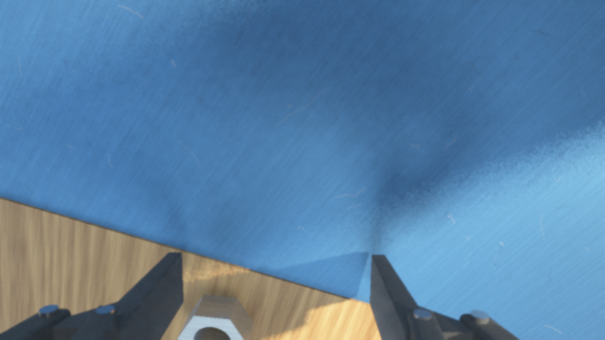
the point at (547, 72) or the nut near (217, 316) farther away: The nut near (217, 316).
lens-to-point at (140, 222) distance: 166 mm.
the point at (18, 291) z distance from camera: 183 mm.
the point at (92, 246) observed depth: 171 mm.
the point at (12, 267) z-depth: 179 mm.
